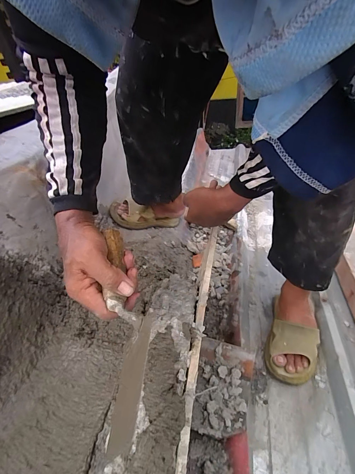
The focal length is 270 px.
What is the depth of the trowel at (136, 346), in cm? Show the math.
Edge pixels: (119, 231), (122, 456)
True span ~ 26.9 cm
Span in the image = sqrt((122 - 119)**2 + (456 - 231)**2) = 225 px
Depth = focal length * true span / span in the image = 270 * 26.9 / 225 = 32.3 cm
